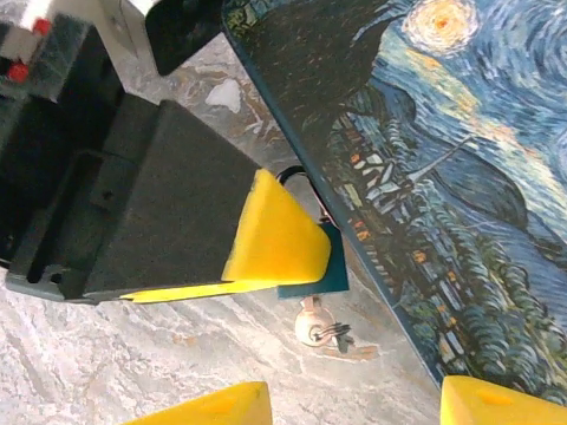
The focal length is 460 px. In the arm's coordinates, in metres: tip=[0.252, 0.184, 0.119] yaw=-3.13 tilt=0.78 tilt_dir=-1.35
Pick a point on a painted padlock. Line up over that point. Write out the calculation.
Painted padlock: at (336, 272)
Where the gripper would land: (406, 384)
Error right in the picture ≈ -0.019 m
Error up in the picture ≈ 0.039 m
Picture right, in the arm's axes = (cos(yaw), sin(yaw)) = (cos(-3.13), sin(-3.13)) = (-1.000, -0.012)
Picture up, in the arm's axes = (-sin(yaw), cos(yaw)) = (0.012, -1.000)
Move = error right × picture right + error up × picture up = -0.019 × (-1.000, -0.012) + 0.039 × (0.012, -1.000) = (0.019, -0.039) m
New position = tip + move = (0.252, 0.184) + (0.019, -0.039) = (0.271, 0.145) m
Distance to move = √(0.019² + (-0.039)²) = 0.043 m
Lined up already (within 0.02 m)? 0.043 ≥ 0.02, so no
